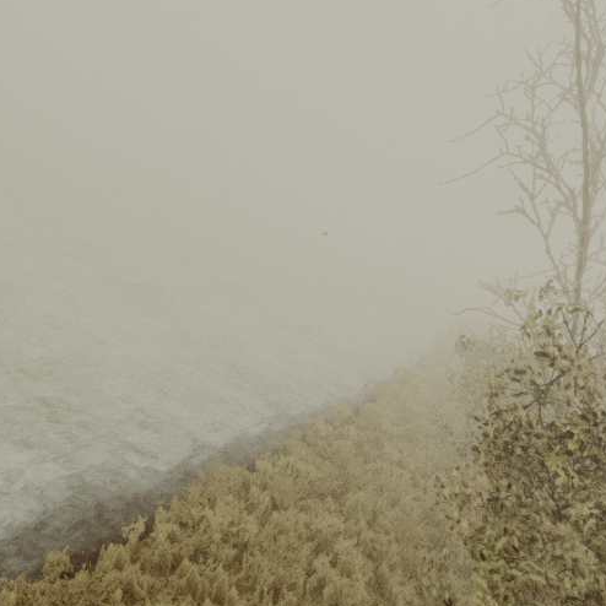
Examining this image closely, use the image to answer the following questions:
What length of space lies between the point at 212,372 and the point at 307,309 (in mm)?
10091

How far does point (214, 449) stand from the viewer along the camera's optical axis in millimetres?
8946

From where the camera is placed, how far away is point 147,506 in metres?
7.10

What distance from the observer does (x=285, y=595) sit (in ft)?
19.9

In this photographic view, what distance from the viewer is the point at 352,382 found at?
1434 centimetres

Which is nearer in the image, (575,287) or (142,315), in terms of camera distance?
(575,287)

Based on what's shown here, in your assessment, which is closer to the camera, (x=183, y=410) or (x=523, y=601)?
(x=523, y=601)

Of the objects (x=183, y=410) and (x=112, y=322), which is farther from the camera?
(x=112, y=322)

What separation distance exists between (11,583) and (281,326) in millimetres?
13847

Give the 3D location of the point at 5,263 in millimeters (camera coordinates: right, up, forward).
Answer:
(-11445, 1575, 15924)

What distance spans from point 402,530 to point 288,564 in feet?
8.38

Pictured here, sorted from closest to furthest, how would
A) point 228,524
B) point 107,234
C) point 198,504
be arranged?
point 228,524, point 198,504, point 107,234

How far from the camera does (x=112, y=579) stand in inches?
211

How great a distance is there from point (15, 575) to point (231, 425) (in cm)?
490

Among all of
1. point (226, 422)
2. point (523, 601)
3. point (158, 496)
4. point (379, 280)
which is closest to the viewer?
point (523, 601)

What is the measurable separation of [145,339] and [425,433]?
9.41 m

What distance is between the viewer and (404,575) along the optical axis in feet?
23.1

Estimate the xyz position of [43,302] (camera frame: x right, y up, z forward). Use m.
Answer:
(-8.71, 0.05, 13.88)

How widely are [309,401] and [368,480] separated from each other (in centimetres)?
383

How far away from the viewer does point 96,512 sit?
22.2 feet

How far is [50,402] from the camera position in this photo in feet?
30.6

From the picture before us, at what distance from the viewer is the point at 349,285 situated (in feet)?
102
